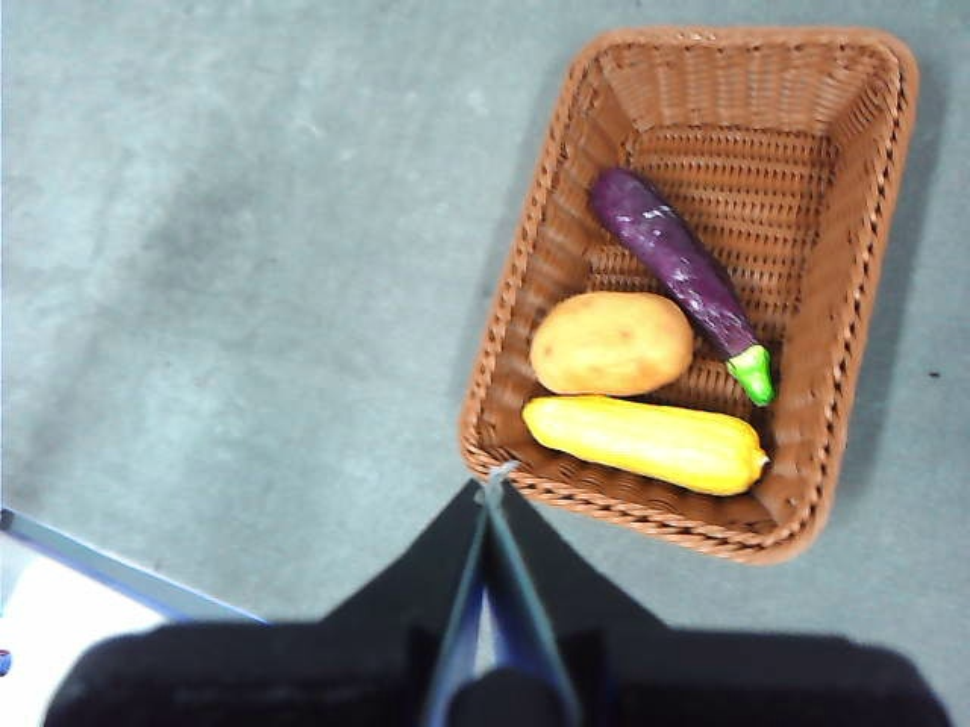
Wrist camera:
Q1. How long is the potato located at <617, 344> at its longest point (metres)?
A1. 0.089 m

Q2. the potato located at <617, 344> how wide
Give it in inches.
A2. 2.2 in

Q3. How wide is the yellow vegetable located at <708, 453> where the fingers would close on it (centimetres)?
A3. 3.8 cm

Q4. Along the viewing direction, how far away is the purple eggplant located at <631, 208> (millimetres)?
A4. 404 mm

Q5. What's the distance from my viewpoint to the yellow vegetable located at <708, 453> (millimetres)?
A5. 353 mm

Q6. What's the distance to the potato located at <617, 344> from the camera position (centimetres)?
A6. 36.7 cm

